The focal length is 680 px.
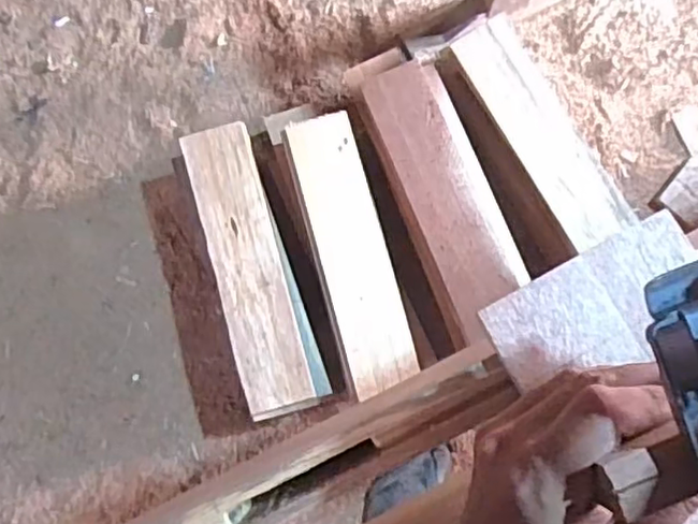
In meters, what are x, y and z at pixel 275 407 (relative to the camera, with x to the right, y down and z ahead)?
(-0.118, 0.233, 1.086)

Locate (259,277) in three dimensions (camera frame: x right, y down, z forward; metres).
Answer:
(-0.146, 0.025, 1.105)

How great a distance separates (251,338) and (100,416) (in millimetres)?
393

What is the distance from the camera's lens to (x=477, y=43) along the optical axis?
3.743 feet

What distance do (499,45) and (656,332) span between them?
980 millimetres

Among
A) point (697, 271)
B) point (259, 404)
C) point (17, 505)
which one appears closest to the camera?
point (697, 271)

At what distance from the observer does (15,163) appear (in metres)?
1.261

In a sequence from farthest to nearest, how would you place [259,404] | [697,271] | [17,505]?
[17,505], [259,404], [697,271]

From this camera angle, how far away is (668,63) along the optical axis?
1.294 meters

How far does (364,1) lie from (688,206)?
2.390 ft

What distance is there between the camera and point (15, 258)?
4.153ft

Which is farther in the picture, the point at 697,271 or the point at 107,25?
the point at 107,25

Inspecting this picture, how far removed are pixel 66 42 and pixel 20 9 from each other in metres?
0.102

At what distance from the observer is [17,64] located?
1259mm

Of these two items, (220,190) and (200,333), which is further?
(200,333)

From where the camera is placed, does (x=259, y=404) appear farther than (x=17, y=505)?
No

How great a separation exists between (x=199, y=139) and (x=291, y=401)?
451mm

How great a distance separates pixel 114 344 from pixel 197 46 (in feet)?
1.935

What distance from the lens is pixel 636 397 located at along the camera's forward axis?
0.885ft

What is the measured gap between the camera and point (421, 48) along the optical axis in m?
1.318

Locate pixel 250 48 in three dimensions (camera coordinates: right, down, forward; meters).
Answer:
(-0.189, -0.410, 1.299)

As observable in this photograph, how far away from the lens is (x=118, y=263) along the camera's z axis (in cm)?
129.0

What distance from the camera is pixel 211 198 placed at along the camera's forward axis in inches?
43.48
